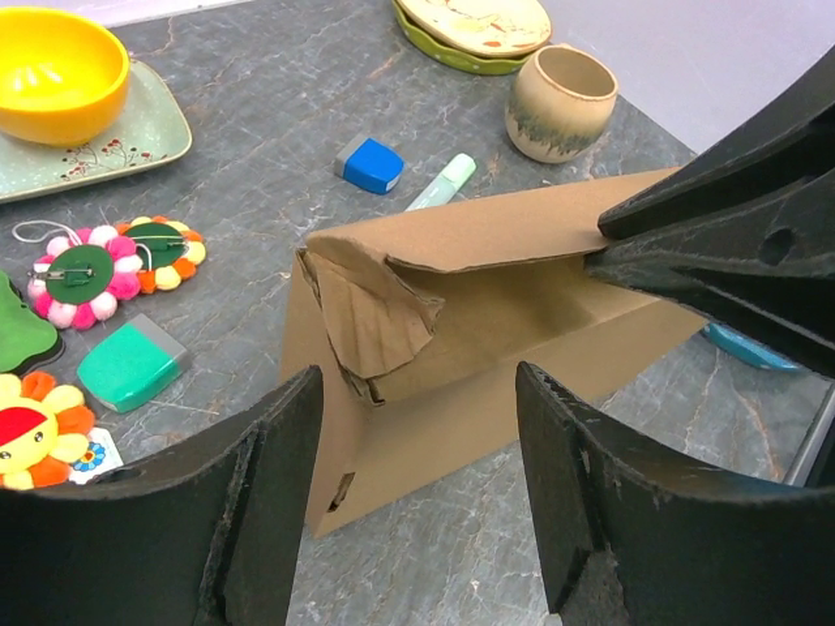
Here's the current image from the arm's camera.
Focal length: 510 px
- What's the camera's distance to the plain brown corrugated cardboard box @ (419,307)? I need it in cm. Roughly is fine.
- 16 centimeters
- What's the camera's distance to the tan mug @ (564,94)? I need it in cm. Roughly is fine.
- 46 centimeters
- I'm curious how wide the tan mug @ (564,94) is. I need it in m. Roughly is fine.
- 0.10 meters
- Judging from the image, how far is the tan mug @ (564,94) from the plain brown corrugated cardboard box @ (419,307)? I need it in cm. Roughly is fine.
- 38 centimeters
